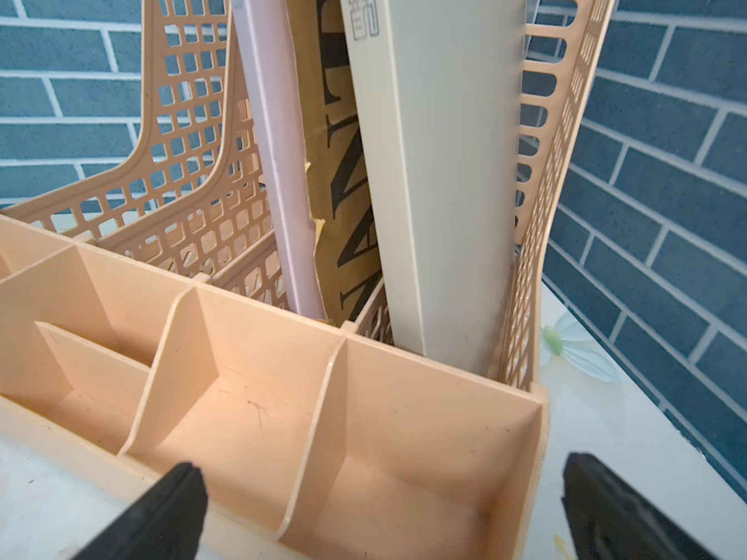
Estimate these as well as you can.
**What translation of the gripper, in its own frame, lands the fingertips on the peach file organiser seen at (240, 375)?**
Left 7.5 cm, down 6.0 cm and forward 9.6 cm.

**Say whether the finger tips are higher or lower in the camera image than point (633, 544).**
Higher.

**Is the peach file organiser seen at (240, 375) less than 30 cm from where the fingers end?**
Yes.

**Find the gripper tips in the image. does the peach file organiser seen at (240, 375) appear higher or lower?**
Higher.

